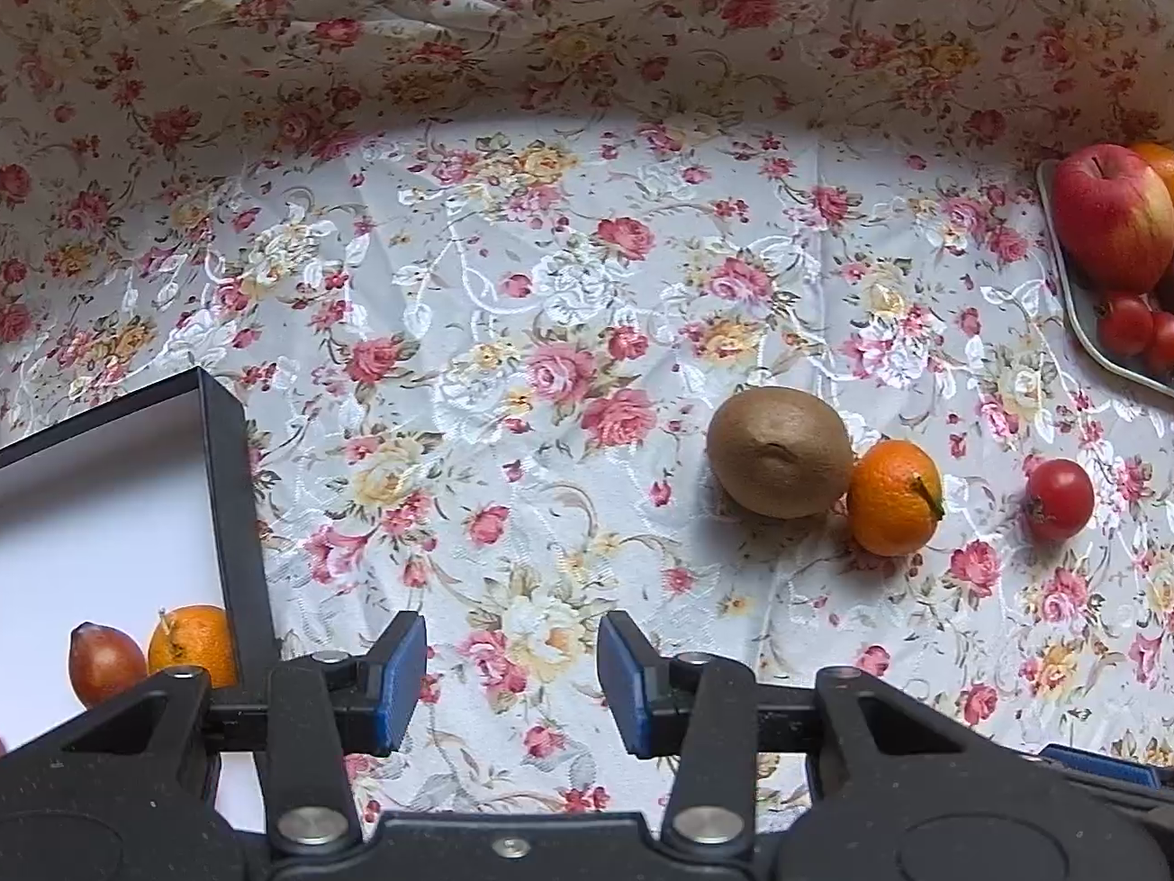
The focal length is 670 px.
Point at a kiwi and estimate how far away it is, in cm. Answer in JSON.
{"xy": [779, 449], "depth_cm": 20.0}
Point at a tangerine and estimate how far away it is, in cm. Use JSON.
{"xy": [894, 494], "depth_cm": 20.1}
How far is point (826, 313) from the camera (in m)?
0.263
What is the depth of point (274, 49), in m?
0.282
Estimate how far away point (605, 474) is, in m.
0.254
